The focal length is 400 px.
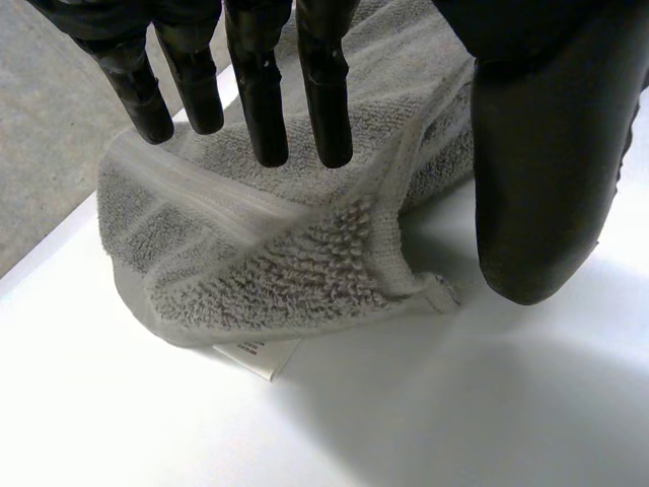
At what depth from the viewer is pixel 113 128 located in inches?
24.80

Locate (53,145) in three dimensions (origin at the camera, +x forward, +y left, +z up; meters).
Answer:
(0.585, 0.403, 0.150)

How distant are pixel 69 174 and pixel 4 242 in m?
0.133

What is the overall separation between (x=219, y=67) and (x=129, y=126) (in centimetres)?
19.4

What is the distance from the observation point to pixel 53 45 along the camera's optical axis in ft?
1.849

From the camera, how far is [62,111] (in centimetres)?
58.4

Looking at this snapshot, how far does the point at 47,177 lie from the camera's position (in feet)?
1.926

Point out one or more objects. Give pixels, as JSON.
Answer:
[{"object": "towel", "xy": [285, 273]}, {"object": "white label", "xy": [256, 357]}]

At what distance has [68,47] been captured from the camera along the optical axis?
0.575 meters

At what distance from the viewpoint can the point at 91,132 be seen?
611mm

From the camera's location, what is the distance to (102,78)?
1.993ft

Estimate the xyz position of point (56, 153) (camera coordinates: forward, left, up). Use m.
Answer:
(0.589, 0.402, 0.139)

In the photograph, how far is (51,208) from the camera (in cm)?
59.6
